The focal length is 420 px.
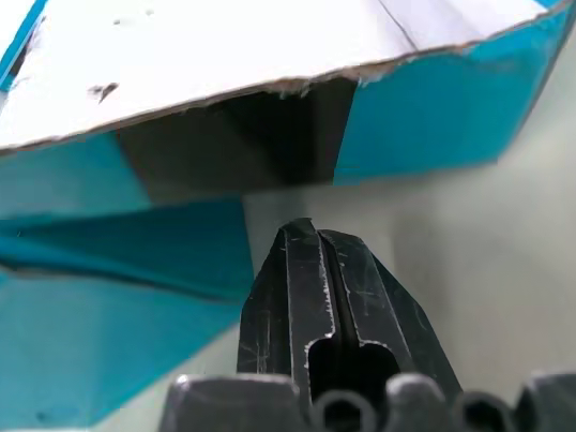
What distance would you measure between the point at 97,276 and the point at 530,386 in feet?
0.244

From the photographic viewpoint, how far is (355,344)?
0.060 m

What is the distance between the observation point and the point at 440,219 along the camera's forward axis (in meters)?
0.099

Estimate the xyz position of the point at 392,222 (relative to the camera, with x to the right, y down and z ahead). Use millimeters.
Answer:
(26, 2, 106)

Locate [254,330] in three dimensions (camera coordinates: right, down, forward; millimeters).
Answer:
(-5, 17, 61)

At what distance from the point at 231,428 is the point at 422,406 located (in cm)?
2.2

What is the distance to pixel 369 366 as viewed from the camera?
6.0 cm

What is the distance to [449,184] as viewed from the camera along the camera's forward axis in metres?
0.101

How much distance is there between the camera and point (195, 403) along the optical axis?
0.155 ft

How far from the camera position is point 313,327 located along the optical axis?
0.060 meters

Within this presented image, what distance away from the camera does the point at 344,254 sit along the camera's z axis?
2.89 inches

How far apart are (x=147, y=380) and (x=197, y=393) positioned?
110mm

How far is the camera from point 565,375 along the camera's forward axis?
50 mm

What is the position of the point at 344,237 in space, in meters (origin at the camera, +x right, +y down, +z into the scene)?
(0.010, 0.004, 0.078)

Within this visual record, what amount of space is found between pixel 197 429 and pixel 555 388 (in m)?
0.041

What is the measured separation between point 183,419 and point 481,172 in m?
0.082

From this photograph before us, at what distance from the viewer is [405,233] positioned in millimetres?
103
